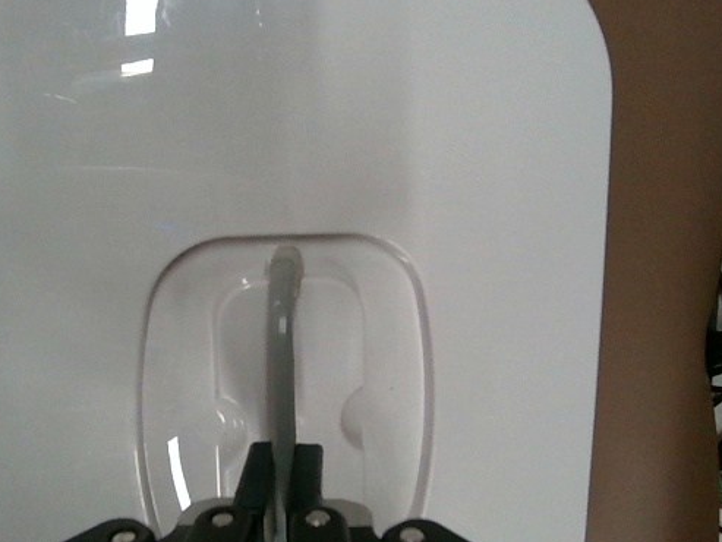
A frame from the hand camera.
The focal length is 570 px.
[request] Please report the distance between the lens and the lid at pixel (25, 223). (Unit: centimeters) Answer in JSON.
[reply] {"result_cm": 18.4}
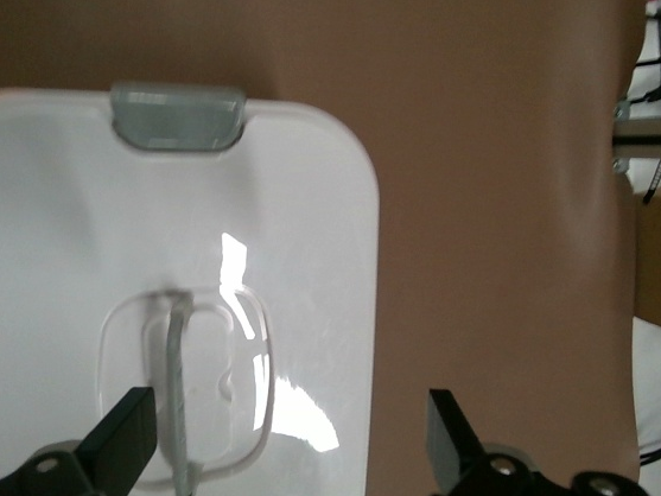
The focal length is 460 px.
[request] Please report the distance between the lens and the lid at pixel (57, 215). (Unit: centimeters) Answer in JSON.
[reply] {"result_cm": 23.9}
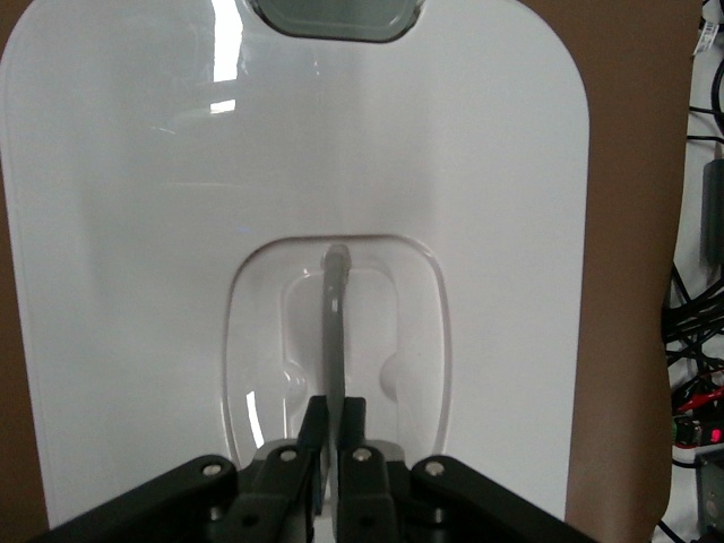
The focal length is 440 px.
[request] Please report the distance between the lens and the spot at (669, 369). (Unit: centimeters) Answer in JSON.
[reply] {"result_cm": 40.8}
